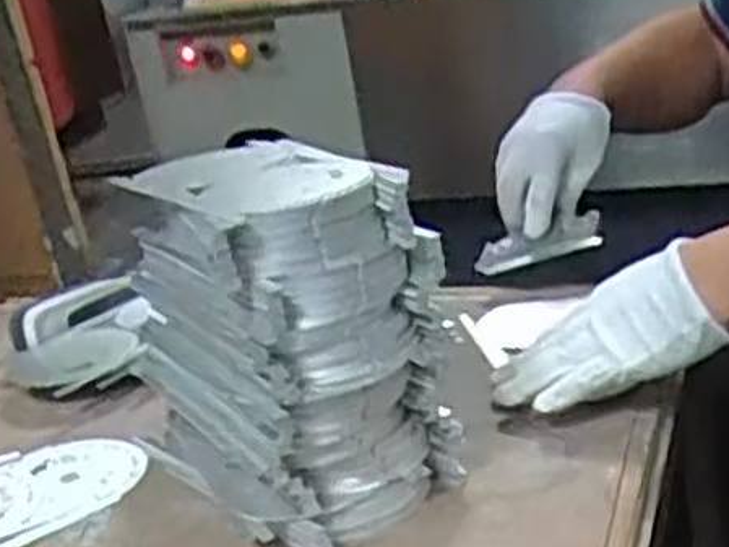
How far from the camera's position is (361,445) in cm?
62.9

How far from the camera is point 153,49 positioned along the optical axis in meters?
2.115

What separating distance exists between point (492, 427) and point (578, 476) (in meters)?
0.087

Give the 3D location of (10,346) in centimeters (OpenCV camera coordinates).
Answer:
(-28.7, 6.0, 96.5)

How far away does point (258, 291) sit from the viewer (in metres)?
0.600

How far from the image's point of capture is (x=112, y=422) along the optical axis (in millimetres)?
842

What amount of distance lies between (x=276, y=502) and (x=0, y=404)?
33.6 centimetres

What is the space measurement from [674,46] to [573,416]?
1.464ft

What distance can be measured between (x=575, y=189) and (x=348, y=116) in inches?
41.73

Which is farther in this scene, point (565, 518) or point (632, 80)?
point (632, 80)

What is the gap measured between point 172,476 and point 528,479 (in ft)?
0.751

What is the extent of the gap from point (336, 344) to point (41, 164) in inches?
24.28

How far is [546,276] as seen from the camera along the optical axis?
0.972 meters

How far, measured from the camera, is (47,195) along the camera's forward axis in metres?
1.147

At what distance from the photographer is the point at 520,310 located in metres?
0.869

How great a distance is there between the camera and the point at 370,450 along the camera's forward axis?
2.078 feet

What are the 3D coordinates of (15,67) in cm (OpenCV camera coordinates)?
(-31.9, -19.0, 109.6)

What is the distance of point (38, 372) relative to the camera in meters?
0.901

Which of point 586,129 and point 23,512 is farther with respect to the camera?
point 586,129

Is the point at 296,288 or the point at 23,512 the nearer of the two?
the point at 296,288

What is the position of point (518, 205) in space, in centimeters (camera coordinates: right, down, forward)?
(12.8, -5.7, 94.0)

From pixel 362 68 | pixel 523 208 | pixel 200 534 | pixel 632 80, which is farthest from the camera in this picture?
pixel 362 68

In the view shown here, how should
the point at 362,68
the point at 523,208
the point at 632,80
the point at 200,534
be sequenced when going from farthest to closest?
the point at 362,68
the point at 632,80
the point at 523,208
the point at 200,534
